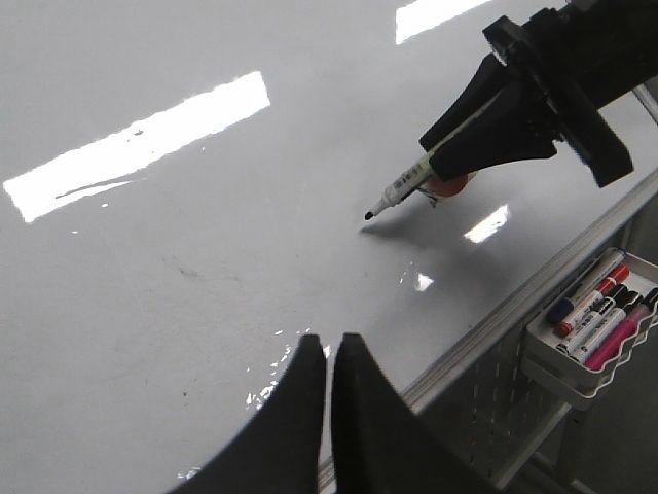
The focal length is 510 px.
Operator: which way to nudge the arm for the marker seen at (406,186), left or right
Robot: Right.
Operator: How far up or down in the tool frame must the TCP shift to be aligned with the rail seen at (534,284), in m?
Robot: Down by 0.119 meters.
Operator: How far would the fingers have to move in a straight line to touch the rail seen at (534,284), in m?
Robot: 0.345 meters.
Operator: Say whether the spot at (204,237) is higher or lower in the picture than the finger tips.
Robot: Higher.
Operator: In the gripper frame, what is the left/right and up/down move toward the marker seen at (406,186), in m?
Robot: Right by 0.056 meters, then down by 0.024 meters.
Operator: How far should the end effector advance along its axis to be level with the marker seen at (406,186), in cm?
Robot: 23.5 centimeters.
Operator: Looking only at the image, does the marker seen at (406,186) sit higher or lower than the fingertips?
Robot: Higher.
